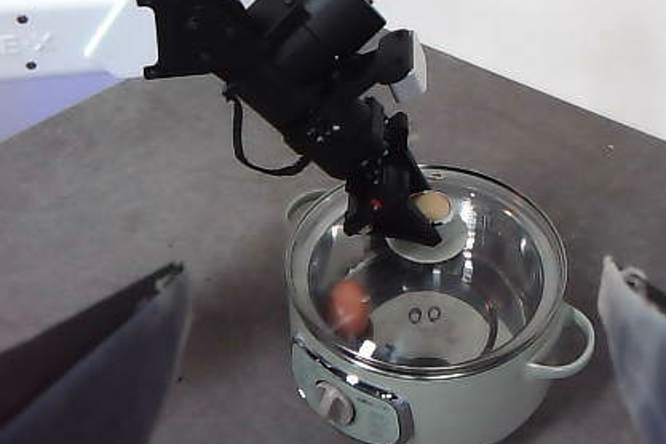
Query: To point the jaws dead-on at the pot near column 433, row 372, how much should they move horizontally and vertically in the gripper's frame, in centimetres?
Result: It's 1.9 centimetres to the right and 28.0 centimetres down.
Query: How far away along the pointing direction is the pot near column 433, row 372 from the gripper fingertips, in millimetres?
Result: 320 millimetres along the approach axis.
